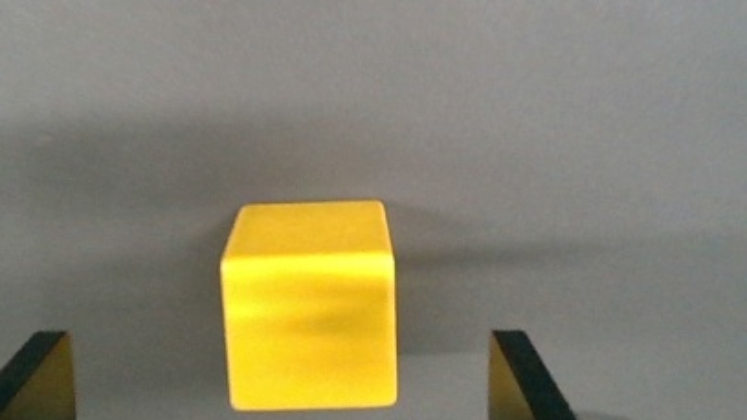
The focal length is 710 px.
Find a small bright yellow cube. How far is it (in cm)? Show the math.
Pixel: (305, 268)
Edge pixels: (305, 204), (312, 408)
Size in pixels = √((312 - 305)² + (408 - 204)²) = 204 px
Physical size ≈ 6.5 cm
Depth = focal length · physical size / size in pixels = 710 · 6.5 / 204 = 22.6 cm
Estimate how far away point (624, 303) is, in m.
0.258
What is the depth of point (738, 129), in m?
0.246
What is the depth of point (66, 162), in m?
0.252
